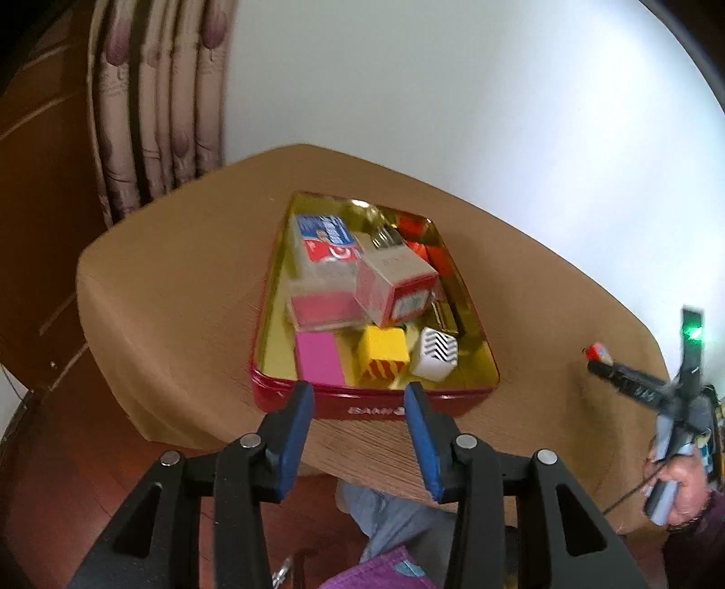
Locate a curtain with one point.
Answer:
(154, 113)

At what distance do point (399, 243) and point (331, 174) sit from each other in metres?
0.268

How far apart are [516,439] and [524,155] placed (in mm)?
534

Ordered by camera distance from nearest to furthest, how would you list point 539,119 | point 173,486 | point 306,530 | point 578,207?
1. point 173,486
2. point 539,119
3. point 578,207
4. point 306,530

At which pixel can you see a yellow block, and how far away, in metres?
(383, 356), 0.192 metres

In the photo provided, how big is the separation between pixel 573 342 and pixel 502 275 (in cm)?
16.4

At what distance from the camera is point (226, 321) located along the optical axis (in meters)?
0.229

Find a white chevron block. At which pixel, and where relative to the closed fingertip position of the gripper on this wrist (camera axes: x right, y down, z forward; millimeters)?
[435, 354], offset (63, -1, 80)

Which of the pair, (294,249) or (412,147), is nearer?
(294,249)

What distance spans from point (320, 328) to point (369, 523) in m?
0.218

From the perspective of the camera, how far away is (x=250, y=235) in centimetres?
31.0

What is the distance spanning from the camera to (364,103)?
49.3 centimetres

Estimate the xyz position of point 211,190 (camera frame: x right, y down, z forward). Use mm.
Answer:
(-230, -192, 365)

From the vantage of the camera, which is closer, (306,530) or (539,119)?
(539,119)

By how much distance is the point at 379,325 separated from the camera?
205mm

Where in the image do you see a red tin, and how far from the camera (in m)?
(376,410), 0.179 m

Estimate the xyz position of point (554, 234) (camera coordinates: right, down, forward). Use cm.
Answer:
(45.8, -17.6, 50.1)

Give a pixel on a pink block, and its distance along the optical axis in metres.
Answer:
(317, 358), 0.192 metres

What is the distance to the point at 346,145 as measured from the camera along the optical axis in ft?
1.896

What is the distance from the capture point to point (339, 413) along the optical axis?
0.592 feet

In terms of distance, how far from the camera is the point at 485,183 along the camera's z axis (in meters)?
0.510

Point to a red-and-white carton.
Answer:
[394,283]

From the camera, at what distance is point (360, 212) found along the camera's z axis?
309 mm
